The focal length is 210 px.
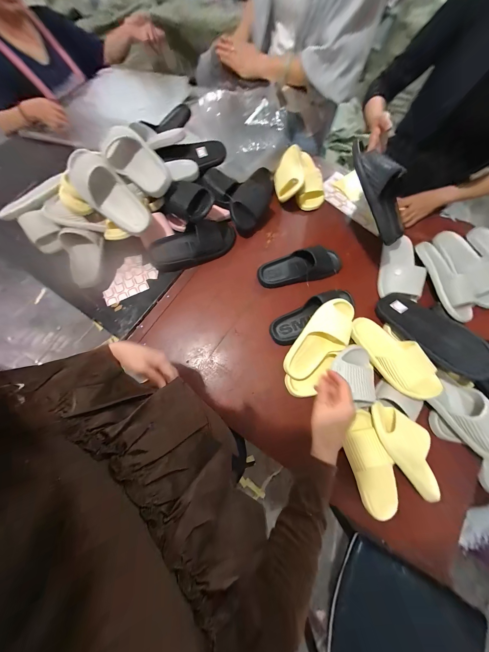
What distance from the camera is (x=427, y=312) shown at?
23.07 inches

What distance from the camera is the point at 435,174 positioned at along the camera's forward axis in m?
0.782

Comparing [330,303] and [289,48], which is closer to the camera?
[330,303]

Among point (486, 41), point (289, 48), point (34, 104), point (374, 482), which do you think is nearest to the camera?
point (374, 482)

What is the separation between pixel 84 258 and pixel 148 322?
1.313 feet

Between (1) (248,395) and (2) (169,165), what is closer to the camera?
(1) (248,395)

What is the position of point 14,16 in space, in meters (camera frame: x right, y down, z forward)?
(-0.957, -1.288, 0.887)

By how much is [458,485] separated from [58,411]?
0.833m

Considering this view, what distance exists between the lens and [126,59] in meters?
1.252

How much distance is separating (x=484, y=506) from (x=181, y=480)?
87.1 centimetres

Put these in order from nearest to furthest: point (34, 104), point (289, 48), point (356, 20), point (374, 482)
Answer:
point (374, 482)
point (356, 20)
point (289, 48)
point (34, 104)

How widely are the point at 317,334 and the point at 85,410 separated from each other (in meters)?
0.503

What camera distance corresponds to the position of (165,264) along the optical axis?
2.280 ft

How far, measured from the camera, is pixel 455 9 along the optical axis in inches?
20.87

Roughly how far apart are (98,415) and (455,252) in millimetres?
1024

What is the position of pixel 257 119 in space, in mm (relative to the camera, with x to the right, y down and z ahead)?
(50, -774, 799)

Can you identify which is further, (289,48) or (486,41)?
(289,48)

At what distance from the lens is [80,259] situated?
79.5 cm

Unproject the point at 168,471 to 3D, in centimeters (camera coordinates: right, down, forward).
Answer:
(-7.6, 14.6, 21.4)

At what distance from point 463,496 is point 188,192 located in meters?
1.080

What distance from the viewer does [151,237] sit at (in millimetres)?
776

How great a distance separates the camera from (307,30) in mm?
693

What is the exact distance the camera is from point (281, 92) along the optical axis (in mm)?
803
